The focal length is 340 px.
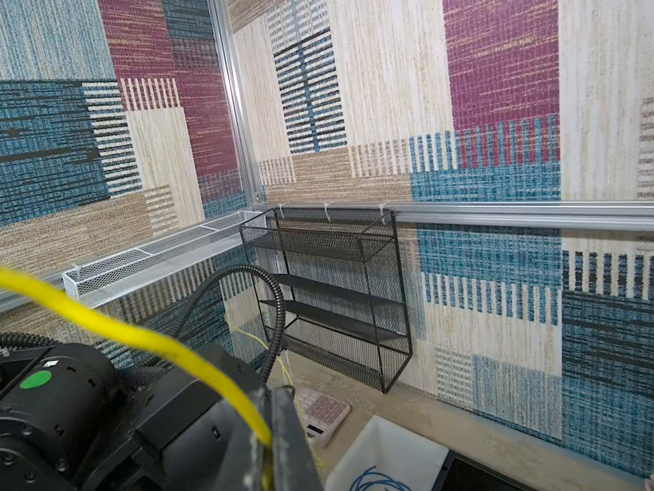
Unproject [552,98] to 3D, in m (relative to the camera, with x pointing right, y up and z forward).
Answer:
(0.302, 0.192, 0.514)

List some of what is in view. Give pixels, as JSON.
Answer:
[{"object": "yellow cable", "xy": [83, 312]}]

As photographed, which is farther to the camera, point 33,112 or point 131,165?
point 131,165

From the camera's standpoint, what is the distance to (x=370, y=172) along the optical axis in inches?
27.76

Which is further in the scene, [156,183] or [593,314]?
[156,183]

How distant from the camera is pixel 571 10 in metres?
0.47

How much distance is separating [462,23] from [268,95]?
42.4 centimetres

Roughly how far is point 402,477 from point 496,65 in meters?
0.62

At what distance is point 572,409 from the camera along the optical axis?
651 mm

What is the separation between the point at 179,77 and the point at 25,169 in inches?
14.74

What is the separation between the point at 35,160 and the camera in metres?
0.50

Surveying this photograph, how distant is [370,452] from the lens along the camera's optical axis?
0.59 metres

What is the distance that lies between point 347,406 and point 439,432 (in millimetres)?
171

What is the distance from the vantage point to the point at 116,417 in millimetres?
194

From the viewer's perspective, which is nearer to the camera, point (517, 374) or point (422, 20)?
point (422, 20)

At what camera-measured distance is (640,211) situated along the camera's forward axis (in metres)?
0.47

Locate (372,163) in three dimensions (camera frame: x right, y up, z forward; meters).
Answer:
(0.085, 0.154, 0.694)

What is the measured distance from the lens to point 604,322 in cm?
58.7
